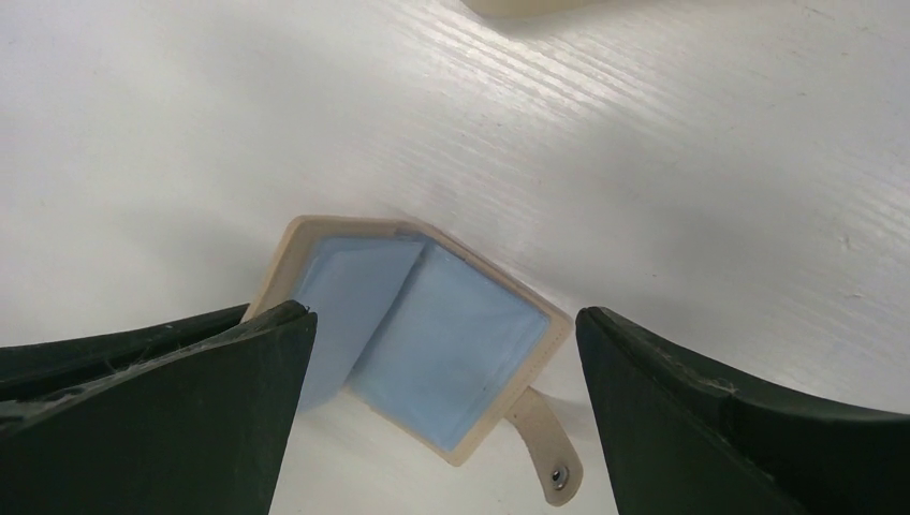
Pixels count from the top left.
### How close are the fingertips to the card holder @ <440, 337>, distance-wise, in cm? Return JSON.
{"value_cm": 8.8}

